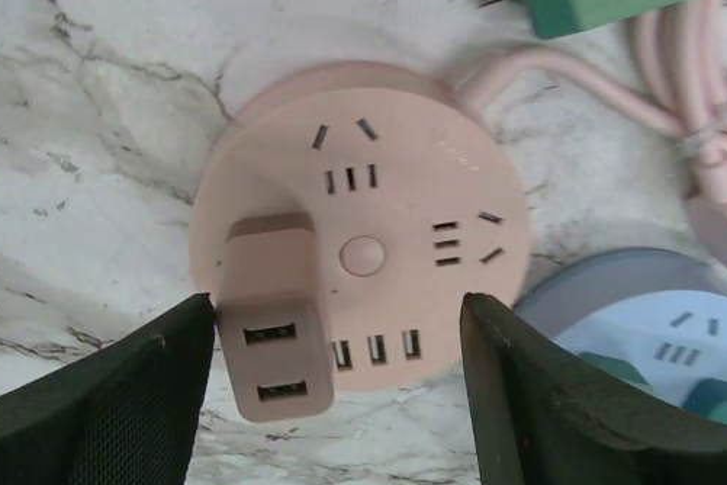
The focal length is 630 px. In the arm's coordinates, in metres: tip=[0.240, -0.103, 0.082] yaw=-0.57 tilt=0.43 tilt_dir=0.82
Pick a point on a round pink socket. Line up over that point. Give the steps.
Round pink socket: pixel (388, 206)
Spot straight below the gripper: (330, 222)
Gap right in the picture ≈ 0.017 m
Gap up in the picture ≈ 0.005 m
Picture right, in the arm's axes = (cos(yaw), sin(yaw)) = (cos(-0.57), sin(-0.57)) = (0.842, -0.540)
Picture up, in the arm's axes = (-sin(yaw), cos(yaw)) = (0.540, 0.842)
Move = gap right * picture right + gap up * picture up = 0.017 * (0.842, -0.540) + 0.005 * (0.540, 0.842) = (0.017, -0.005) m
Target = tip + move = (0.240, -0.103) + (0.017, -0.005) = (0.257, -0.108) m
Distance to move = sqrt(0.017^2 + (-0.005)^2) = 0.018 m
Lined up before the move (within 0.02 m)? 0.018 < 0.02, so yes
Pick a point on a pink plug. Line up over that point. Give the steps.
Pink plug: pixel (272, 324)
Spot straight below the gripper: (330, 222)
Gap right in the picture ≈ -0.016 m
Gap up in the picture ≈ -0.004 m
Picture right, in the arm's axes = (cos(yaw), sin(yaw)) = (cos(-0.57), sin(-0.57)) = (0.842, -0.540)
Picture up, in the arm's axes = (-sin(yaw), cos(yaw)) = (0.540, 0.842)
Move = gap right * picture right + gap up * picture up = -0.016 * (0.842, -0.540) + (-0.004) * (0.540, 0.842) = (-0.016, 0.005) m
Target = tip + move = (0.240, -0.103) + (-0.016, 0.005) = (0.224, -0.098) m
Distance to move = sqrt((-0.016)^2 + 0.005^2) = 0.017 m
Lined up before the move (within 0.02 m)? 0.017 < 0.02, so yes
